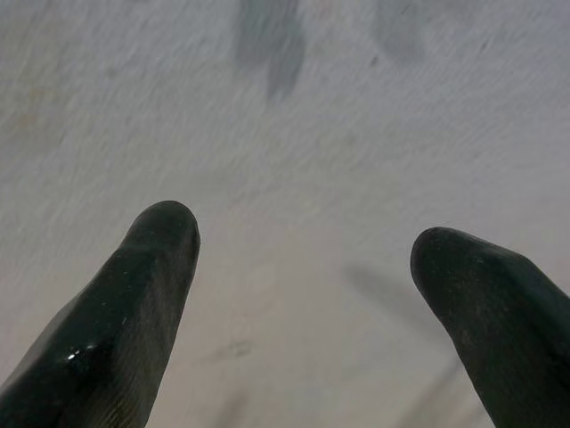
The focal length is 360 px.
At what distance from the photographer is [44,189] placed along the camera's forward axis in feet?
0.39

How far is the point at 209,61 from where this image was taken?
0.11 meters

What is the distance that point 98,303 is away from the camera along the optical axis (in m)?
0.06

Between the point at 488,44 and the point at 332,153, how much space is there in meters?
0.07

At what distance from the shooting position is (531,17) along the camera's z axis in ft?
0.42

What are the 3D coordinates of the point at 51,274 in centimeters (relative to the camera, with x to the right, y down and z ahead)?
(-9.1, 2.4, 14.0)

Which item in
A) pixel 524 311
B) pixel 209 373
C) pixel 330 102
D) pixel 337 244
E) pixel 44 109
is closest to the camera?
pixel 524 311

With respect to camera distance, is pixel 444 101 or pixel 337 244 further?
pixel 337 244

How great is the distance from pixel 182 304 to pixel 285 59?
8.0 cm

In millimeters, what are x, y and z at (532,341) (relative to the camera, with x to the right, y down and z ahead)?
(43, 22, 61)

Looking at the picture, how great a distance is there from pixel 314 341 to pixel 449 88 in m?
0.15

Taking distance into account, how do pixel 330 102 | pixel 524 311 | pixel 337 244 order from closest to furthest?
pixel 524 311, pixel 330 102, pixel 337 244

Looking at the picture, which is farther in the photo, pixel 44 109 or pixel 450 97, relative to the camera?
pixel 450 97

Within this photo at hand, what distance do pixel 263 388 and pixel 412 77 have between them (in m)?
0.20

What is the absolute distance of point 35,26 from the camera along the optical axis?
0.09 meters

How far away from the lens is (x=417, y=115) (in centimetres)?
14.2

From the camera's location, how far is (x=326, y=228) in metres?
0.17

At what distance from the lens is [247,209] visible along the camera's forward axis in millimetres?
147

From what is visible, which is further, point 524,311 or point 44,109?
point 44,109

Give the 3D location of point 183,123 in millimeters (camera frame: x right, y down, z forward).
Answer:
(-33, -29, 116)

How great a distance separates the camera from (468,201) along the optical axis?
17.9 cm

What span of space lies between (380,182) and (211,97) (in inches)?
3.20

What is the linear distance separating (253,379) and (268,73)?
18.3 cm
